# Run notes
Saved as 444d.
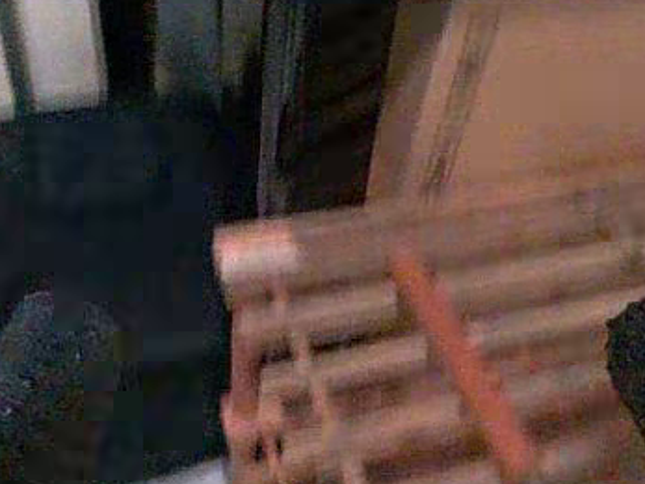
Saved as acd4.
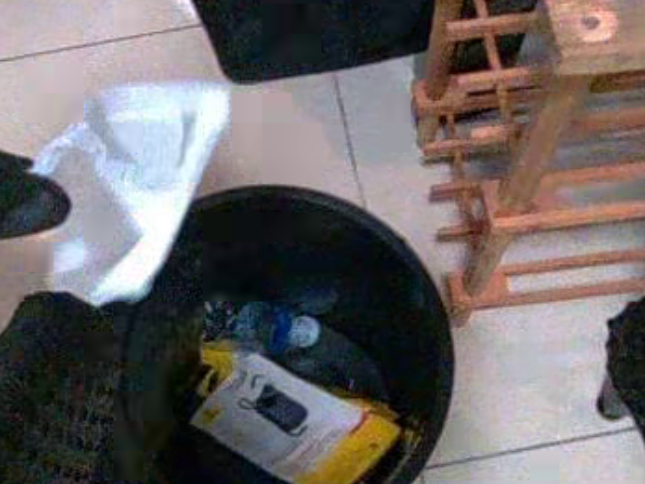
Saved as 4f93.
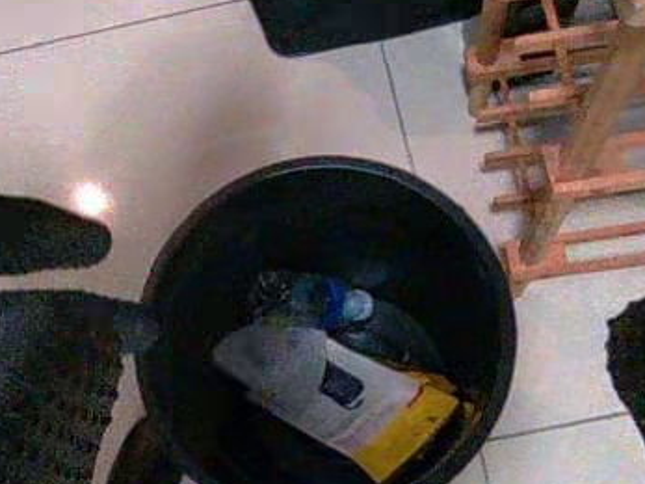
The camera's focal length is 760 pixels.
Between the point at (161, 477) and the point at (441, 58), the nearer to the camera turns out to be the point at (161, 477).
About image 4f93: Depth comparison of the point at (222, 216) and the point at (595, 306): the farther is the point at (595, 306).
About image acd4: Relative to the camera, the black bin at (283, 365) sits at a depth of 66.9 cm.
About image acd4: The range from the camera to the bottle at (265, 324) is 65.0 cm.
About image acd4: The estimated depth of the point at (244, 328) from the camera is 64.8 cm.
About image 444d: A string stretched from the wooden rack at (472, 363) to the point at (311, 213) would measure 17.8 cm.
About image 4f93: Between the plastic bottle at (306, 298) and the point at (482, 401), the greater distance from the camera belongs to the plastic bottle at (306, 298).
